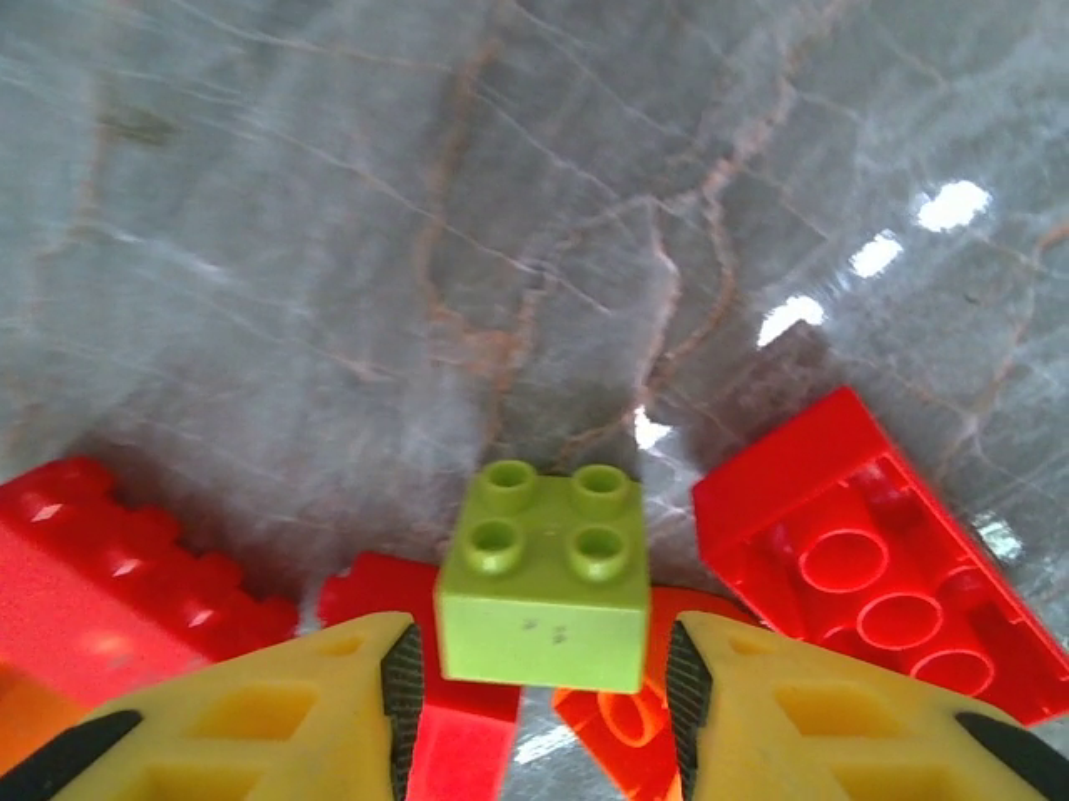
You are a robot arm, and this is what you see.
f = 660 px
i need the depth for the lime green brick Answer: about 9.8 cm
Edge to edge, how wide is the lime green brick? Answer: about 3.1 cm
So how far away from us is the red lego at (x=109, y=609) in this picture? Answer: about 11.1 cm
